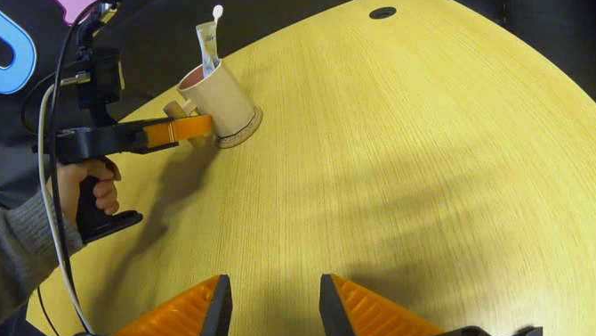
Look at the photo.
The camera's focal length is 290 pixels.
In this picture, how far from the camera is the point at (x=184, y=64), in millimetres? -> 627
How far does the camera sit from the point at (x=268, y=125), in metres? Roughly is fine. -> 0.39
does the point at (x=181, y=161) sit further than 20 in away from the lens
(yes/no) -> no
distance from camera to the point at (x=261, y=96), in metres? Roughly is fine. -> 0.45
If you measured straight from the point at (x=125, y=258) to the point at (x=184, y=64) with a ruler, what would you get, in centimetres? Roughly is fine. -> 53
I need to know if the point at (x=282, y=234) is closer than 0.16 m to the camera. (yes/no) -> no
